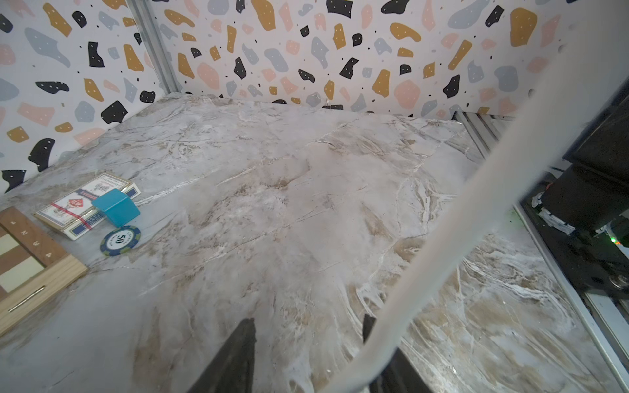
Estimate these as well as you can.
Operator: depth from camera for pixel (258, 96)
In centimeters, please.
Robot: about 58.4 centimeters
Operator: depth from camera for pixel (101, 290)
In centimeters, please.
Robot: about 21.8 centimeters
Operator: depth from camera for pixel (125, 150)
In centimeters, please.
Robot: about 38.2 centimeters
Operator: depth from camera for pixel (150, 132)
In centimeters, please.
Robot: about 42.4 centimeters
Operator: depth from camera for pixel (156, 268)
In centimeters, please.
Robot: about 23.5 centimeters
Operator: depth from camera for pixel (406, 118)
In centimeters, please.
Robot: about 49.5 centimeters
